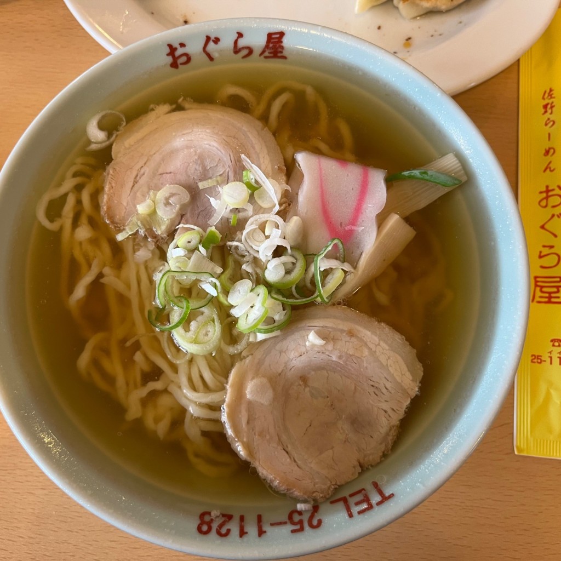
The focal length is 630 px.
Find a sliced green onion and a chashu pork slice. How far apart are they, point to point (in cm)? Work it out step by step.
Sliced green onion: pixel (425, 177), depth ~ 25.4 cm
Chashu pork slice: pixel (320, 400), depth ~ 24.8 cm
Gap across the image ~ 9.9 cm
Depth gap = 25.4 - 24.8 = 0.6 cm
Distance = sqrt(gap across the image**2 + depth gap**2) = sqrt(9.9**2 + 0.6**2) = 9.9 cm
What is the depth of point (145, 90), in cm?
26.5
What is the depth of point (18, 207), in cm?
24.5
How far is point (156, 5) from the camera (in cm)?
30.5
